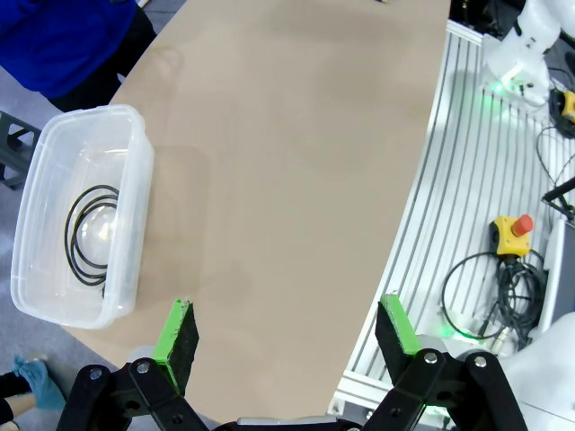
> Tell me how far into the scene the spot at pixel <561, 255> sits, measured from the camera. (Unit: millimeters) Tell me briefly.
Estimated at 541 millimetres.
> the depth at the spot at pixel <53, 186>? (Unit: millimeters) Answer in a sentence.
I'd estimate 474 millimetres.
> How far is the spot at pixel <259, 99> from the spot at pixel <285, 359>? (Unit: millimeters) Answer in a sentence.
I get 438 millimetres.
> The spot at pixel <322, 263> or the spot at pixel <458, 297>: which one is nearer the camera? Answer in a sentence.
The spot at pixel <322, 263> is closest.
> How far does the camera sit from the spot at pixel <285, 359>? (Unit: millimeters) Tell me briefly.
453 millimetres.
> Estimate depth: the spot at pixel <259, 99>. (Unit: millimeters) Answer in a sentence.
The depth is 554 millimetres.
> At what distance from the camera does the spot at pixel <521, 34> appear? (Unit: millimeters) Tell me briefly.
Somewhere near 546 millimetres.
